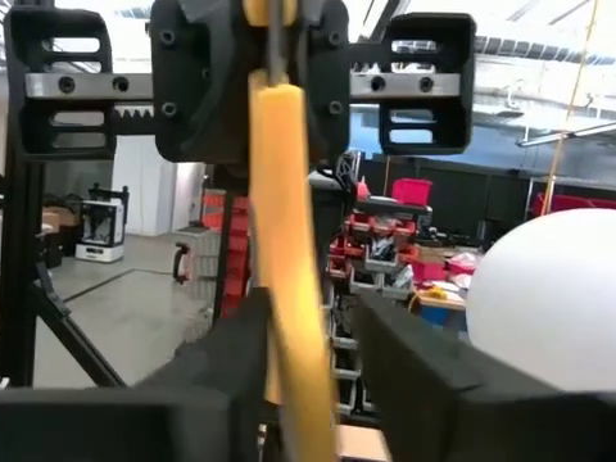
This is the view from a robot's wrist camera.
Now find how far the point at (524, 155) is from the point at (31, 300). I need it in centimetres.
493.6

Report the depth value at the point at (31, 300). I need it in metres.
0.484

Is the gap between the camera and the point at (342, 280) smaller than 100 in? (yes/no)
yes

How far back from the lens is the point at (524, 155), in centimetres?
457.5

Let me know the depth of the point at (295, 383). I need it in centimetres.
9.5

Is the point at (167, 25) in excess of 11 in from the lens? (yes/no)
no

